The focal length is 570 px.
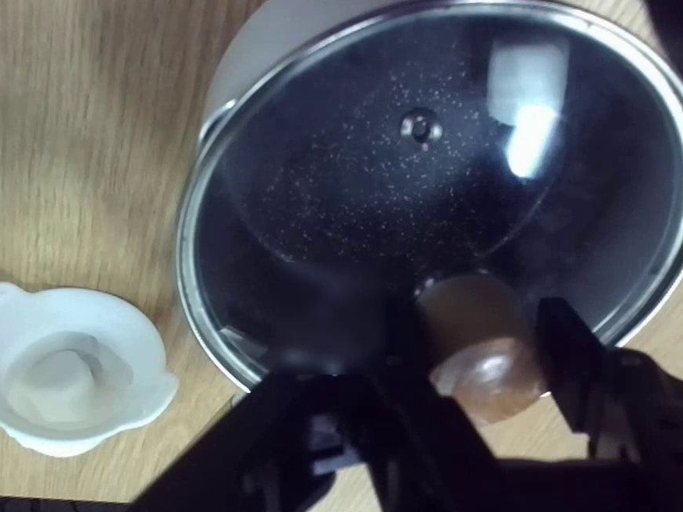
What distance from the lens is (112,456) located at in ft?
1.19

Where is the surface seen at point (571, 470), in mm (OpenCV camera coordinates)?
(38, 35, 92)

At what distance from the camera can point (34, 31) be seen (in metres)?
0.21

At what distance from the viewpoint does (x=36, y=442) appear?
243mm

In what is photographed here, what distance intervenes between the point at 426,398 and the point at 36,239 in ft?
0.71

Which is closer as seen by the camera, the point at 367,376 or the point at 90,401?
the point at 367,376

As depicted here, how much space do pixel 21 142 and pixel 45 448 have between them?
13.6 cm

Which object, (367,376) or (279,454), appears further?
(367,376)

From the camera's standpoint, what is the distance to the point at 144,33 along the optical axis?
0.686 ft

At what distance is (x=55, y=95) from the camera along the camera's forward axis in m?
0.22

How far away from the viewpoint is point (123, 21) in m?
0.21

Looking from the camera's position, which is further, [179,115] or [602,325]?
[179,115]

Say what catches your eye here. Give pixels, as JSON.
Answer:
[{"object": "lid", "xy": [361, 168]}]

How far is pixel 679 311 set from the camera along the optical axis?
33.9 centimetres

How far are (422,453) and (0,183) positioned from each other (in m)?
0.22

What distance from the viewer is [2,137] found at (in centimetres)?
22.8

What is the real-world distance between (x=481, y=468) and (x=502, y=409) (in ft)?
0.25

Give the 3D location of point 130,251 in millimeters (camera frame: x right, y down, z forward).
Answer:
(-96, -2, 268)
